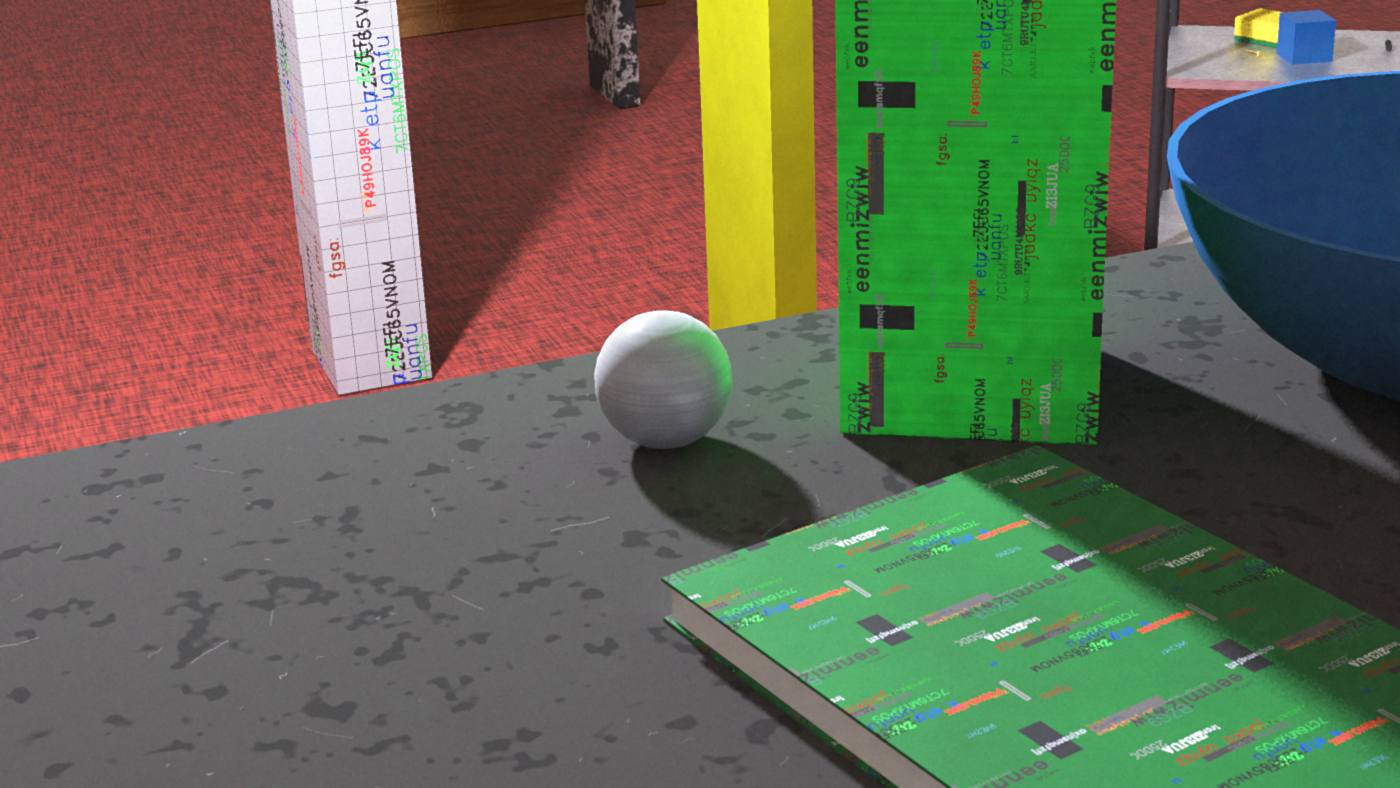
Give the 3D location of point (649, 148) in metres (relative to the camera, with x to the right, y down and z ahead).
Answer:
(-0.074, -0.360, 3.175)

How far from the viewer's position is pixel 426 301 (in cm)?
265.2

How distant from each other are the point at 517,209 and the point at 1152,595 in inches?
97.48

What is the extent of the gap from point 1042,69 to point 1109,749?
0.201m

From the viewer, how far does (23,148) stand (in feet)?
10.787

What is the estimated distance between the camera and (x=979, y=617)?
51.2 cm

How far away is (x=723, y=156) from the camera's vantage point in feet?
7.077

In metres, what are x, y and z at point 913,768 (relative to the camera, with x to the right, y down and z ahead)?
(0.046, 0.080, 0.462)

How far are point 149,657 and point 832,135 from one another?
2.724m

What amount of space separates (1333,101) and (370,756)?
41.0 cm

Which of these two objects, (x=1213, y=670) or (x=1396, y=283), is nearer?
(x=1213, y=670)

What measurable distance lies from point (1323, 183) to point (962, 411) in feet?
0.592

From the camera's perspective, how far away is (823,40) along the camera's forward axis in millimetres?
3684

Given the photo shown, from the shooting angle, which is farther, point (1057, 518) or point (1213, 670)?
point (1057, 518)

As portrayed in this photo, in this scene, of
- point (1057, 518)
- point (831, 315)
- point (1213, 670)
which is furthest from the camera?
point (831, 315)

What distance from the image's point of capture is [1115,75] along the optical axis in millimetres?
3429

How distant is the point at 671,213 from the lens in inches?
114.65

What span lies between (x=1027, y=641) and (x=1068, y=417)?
0.432 feet

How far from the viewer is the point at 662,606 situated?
54.7 centimetres

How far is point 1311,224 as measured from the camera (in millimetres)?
715

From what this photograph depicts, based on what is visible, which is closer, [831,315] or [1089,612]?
[1089,612]

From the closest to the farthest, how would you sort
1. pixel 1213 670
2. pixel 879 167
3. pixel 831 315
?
pixel 1213 670 → pixel 879 167 → pixel 831 315

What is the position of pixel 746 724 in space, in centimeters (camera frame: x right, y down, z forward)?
(1.1, 7.6, 49.6)
